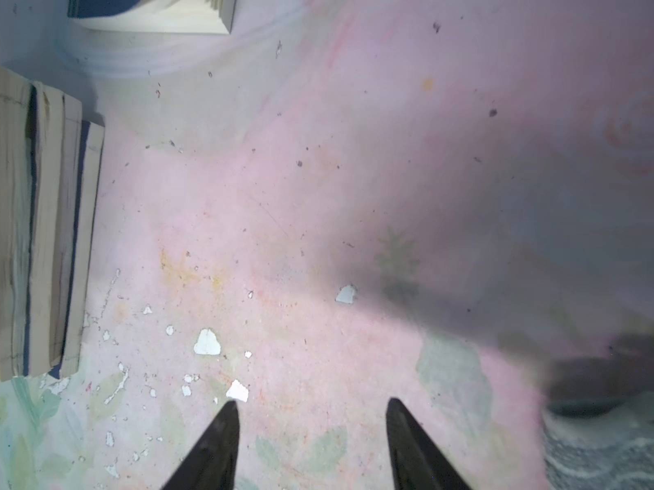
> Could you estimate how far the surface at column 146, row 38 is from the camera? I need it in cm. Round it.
18cm
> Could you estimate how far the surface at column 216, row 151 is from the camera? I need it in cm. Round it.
17cm
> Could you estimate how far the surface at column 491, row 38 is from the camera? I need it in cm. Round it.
13cm
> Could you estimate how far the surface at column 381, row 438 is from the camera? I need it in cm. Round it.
15cm
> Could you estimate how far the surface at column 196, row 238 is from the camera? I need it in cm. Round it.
17cm
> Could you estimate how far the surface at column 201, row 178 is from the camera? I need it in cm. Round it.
17cm
